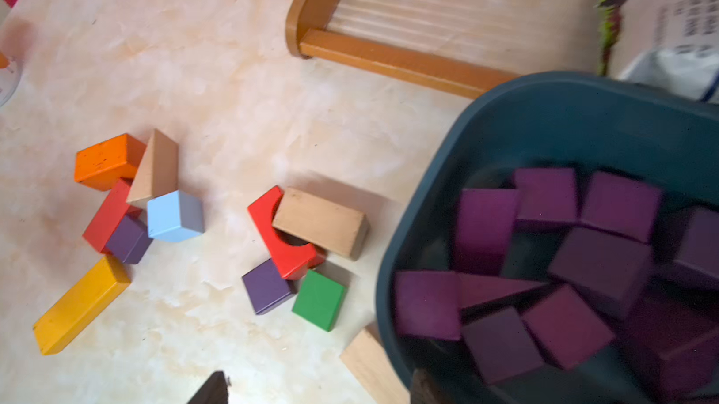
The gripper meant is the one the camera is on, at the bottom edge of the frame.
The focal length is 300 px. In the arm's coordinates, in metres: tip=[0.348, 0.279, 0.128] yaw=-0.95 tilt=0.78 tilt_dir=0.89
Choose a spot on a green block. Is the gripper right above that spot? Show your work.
Green block: pixel (318, 300)
Spot straight below the gripper: (357, 351)
Gap right in the picture ≈ -0.026 m
Gap up in the picture ≈ 0.030 m
Picture right, in the arm's axes = (cos(yaw), sin(yaw)) = (cos(-0.95), sin(-0.95)) = (0.582, -0.813)
Picture up, in the arm's axes = (-sin(yaw), cos(yaw)) = (0.813, 0.582)
Move = gap right * picture right + gap up * picture up = -0.026 * (0.582, -0.813) + 0.030 * (0.813, 0.582) = (0.009, 0.039) m
Goal = tip + move = (0.348, 0.279) + (0.009, 0.039) = (0.357, 0.318) m
Distance to move = sqrt(0.009^2 + 0.039^2) = 0.040 m
Lined up (within 0.02 m)? 0.040 >= 0.02, so no
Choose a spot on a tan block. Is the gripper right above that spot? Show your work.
Tan block: pixel (332, 226)
Spot straight below the gripper: (357, 351)
Gap right in the picture ≈ -0.013 m
Gap up in the picture ≈ 0.073 m
Picture right, in the arm's axes = (cos(yaw), sin(yaw)) = (cos(-0.95), sin(-0.95)) = (0.582, -0.813)
Picture up, in the arm's axes = (-sin(yaw), cos(yaw)) = (0.813, 0.582)
Move = gap right * picture right + gap up * picture up = -0.013 * (0.582, -0.813) + 0.073 * (0.813, 0.582) = (0.052, 0.053) m
Goal = tip + move = (0.348, 0.279) + (0.052, 0.053) = (0.400, 0.332) m
Distance to move = sqrt(0.052^2 + 0.053^2) = 0.074 m
Lined up (within 0.02 m)? 0.074 >= 0.02, so no
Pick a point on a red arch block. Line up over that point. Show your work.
Red arch block: pixel (294, 259)
Spot straight below the gripper: (357, 351)
Gap right in the picture ≈ -0.039 m
Gap up in the picture ≈ 0.054 m
Picture right, in the arm's axes = (cos(yaw), sin(yaw)) = (cos(-0.95), sin(-0.95)) = (0.582, -0.813)
Picture up, in the arm's axes = (-sin(yaw), cos(yaw)) = (0.813, 0.582)
Move = gap right * picture right + gap up * picture up = -0.039 * (0.582, -0.813) + 0.054 * (0.813, 0.582) = (0.021, 0.063) m
Goal = tip + move = (0.348, 0.279) + (0.021, 0.063) = (0.369, 0.342) m
Distance to move = sqrt(0.021^2 + 0.063^2) = 0.066 m
Lined up before the move (within 0.02 m)? 0.066 >= 0.02, so no
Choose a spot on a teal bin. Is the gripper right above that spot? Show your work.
Teal bin: pixel (553, 119)
Spot straight below the gripper: (357, 351)
Gap right in the picture ≈ 0.113 m
Gap up in the picture ≈ 0.117 m
Picture right, in the arm's axes = (cos(yaw), sin(yaw)) = (cos(-0.95), sin(-0.95)) = (0.582, -0.813)
Picture up, in the arm's axes = (-sin(yaw), cos(yaw)) = (0.813, 0.582)
Move = gap right * picture right + gap up * picture up = 0.113 * (0.582, -0.813) + 0.117 * (0.813, 0.582) = (0.161, -0.024) m
Goal = tip + move = (0.348, 0.279) + (0.161, -0.024) = (0.509, 0.255) m
Distance to move = sqrt(0.161^2 + (-0.024)^2) = 0.163 m
Lined up (within 0.02 m)? 0.163 >= 0.02, so no
